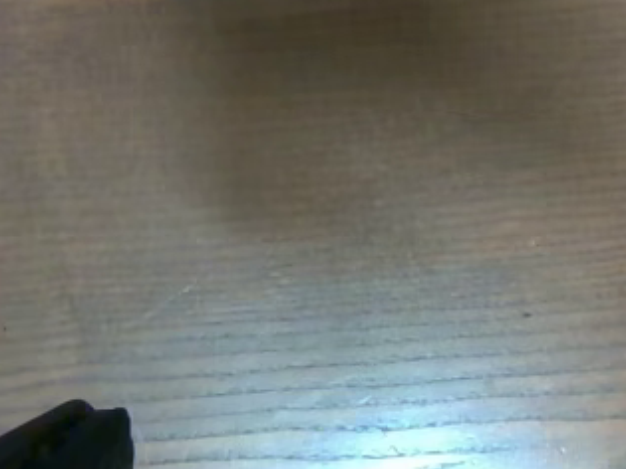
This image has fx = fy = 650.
[request] From where this photo was taken, how far away is pixel (x=279, y=64) in centimeters? Roughly is fine.
[reply] 24 centimeters
[request] What depth does the camera see pixel (x=462, y=247) at in centimeters? Roughly is fine.
[reply] 23 centimeters
[request] What's the camera depth reading for pixel (x=193, y=154) in centimeters? Roughly is fine.
[reply] 24 centimeters
[request] How far back from the lens is pixel (x=245, y=70) in centimeters? Roughly is fine.
[reply] 24 centimeters
[request] How far are pixel (x=487, y=460) and pixel (x=462, y=247) from each other in centimeters? Roughly is fine.
[reply] 8 centimeters
[request] What depth would a depth sensor at the camera report for pixel (x=154, y=402) in centimeters? Roughly is fine.
[reply] 24 centimeters
